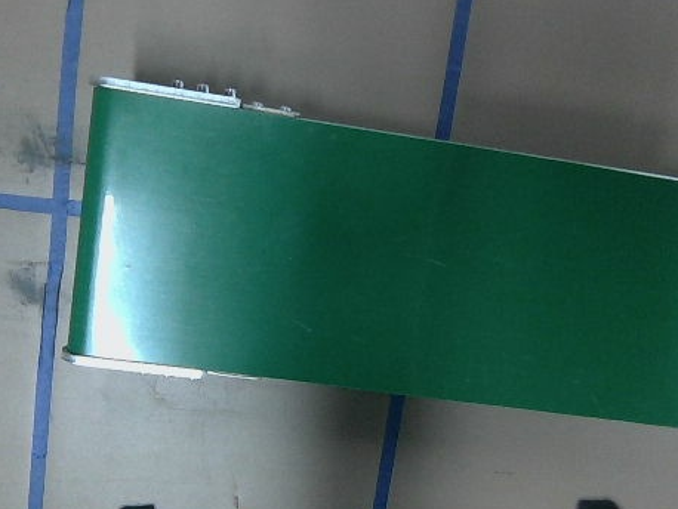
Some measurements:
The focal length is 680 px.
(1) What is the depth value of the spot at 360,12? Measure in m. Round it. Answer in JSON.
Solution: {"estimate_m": 0.44}
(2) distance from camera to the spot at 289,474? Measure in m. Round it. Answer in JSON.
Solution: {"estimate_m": 0.48}
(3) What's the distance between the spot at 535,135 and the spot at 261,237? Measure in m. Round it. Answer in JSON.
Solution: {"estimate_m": 0.20}
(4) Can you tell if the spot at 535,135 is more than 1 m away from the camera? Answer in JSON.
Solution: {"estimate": false}
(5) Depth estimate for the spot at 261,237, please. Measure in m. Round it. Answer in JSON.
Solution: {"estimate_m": 0.39}
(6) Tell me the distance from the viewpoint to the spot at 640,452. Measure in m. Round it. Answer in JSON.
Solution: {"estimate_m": 0.51}
